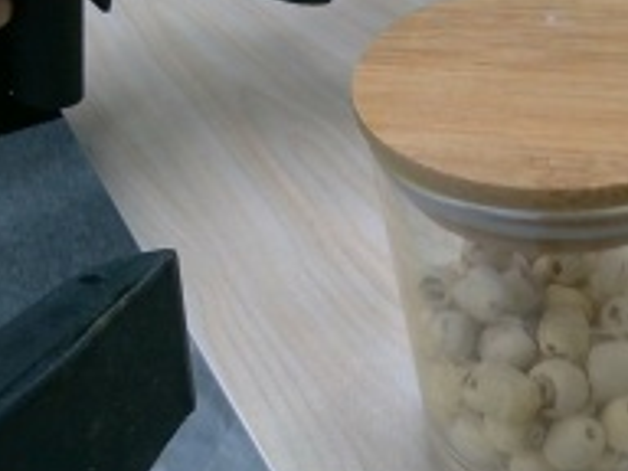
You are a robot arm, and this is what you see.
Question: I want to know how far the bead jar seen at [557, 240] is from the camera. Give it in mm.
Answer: 107 millimetres.

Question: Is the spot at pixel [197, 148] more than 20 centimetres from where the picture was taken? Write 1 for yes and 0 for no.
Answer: 1

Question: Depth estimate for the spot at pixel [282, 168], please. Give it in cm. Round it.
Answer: 27 centimetres.

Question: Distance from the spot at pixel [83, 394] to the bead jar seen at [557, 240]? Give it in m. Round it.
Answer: 0.07 metres.

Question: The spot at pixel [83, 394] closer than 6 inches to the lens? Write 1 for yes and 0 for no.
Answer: 1

